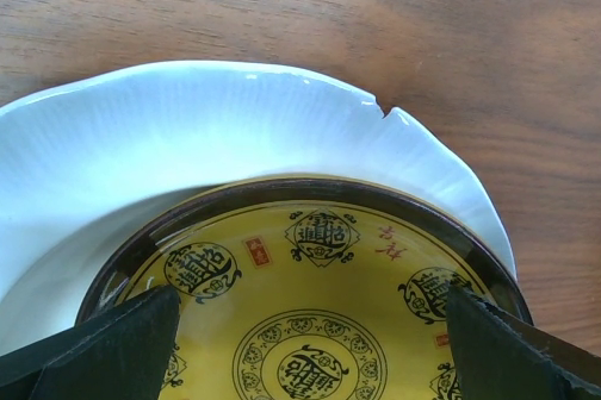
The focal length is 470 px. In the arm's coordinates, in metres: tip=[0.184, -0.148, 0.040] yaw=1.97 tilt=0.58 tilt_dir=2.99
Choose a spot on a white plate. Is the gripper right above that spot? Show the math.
White plate: pixel (64, 169)
Going straight down, the gripper lands at: (309, 294)
Gap right in the image ~ -0.062 m
Gap up in the image ~ 0.047 m
Image right, in the arm's axes = (cos(yaw), sin(yaw)) = (cos(1.97), sin(1.97)) = (-0.389, 0.921)
Image up, in the arm's axes = (-sin(yaw), cos(yaw)) = (-0.921, -0.389)
Move = gap right * image right + gap up * image up = -0.062 * (-0.389, 0.921) + 0.047 * (-0.921, -0.389) = (-0.019, -0.075) m
Goal = tip + move = (0.184, -0.148) + (-0.019, -0.075) = (0.165, -0.223) m
Distance to move = sqrt((-0.019)**2 + (-0.075)**2) = 0.077 m
Lined up (within 0.02 m)? 0.077 >= 0.02, so no
